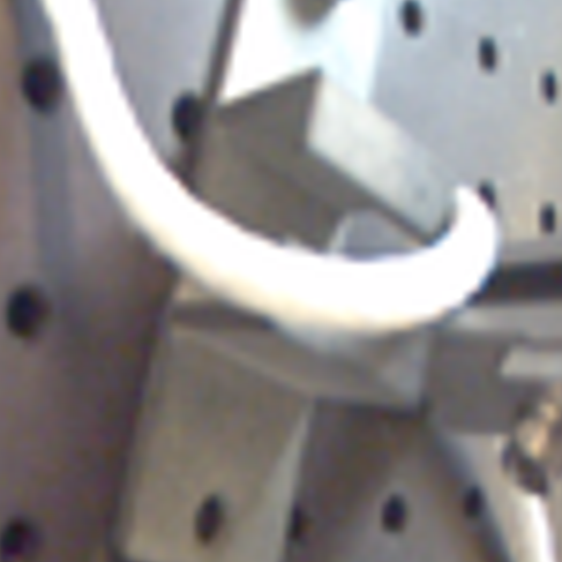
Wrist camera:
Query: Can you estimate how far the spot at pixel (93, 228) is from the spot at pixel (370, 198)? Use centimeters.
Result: 3.8 centimeters.
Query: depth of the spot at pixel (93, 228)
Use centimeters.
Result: 10.7 centimeters.
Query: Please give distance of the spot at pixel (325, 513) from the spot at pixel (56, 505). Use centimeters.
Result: 4.9 centimeters.
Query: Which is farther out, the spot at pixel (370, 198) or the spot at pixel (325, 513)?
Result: The spot at pixel (325, 513).
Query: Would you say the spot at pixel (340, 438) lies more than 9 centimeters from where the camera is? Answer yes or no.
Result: Yes.
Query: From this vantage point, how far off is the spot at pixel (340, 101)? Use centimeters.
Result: 9.8 centimeters.
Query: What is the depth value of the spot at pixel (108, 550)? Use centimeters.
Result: 10.7 centimeters.
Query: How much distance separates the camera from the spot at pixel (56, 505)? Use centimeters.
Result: 10.3 centimeters.
